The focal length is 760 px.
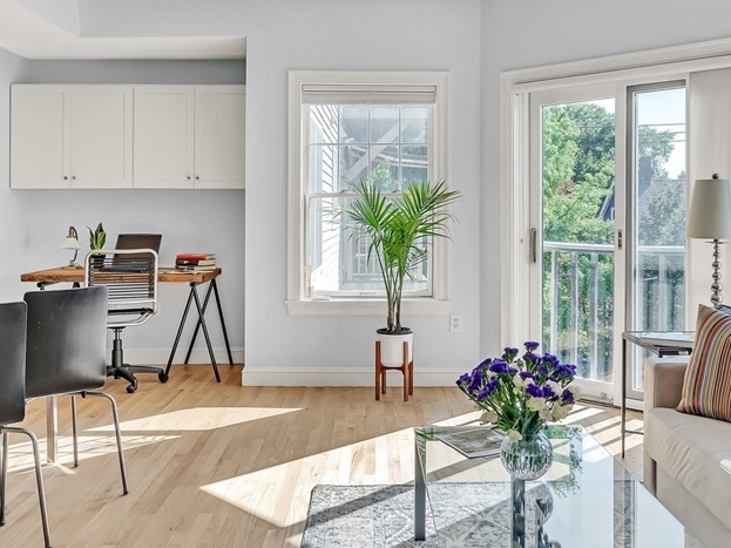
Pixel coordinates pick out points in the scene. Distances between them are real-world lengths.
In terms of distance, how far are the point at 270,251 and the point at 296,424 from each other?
1.35m

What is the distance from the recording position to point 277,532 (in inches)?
117

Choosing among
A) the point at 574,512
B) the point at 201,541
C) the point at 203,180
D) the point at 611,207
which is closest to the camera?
the point at 574,512

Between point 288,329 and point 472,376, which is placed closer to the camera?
point 472,376

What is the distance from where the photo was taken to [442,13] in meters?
5.04

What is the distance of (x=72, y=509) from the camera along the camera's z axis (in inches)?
127

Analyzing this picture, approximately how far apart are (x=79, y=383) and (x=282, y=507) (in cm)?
97

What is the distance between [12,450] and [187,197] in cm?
250

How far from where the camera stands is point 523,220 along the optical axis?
16.3 ft

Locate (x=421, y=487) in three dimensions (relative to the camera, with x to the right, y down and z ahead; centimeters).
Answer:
(21, 77, 281)

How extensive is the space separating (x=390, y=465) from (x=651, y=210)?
2.17 m

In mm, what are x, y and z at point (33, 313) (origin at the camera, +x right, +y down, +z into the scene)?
(-1283, 150, 3033)

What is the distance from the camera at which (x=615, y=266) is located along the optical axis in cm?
455

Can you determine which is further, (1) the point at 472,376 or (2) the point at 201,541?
(2) the point at 201,541

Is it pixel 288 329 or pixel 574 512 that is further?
pixel 288 329

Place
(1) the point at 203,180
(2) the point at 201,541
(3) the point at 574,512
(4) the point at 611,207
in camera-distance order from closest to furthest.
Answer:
(3) the point at 574,512
(2) the point at 201,541
(4) the point at 611,207
(1) the point at 203,180

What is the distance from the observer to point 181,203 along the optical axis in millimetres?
6010

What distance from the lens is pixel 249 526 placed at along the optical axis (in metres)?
3.02

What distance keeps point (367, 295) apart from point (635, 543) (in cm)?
358

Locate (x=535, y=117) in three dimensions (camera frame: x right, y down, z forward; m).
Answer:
(1.12, -1.03, 4.87)

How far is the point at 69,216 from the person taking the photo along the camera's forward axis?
602 centimetres

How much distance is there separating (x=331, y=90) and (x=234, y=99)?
34.3 inches

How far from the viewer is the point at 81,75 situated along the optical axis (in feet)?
19.5
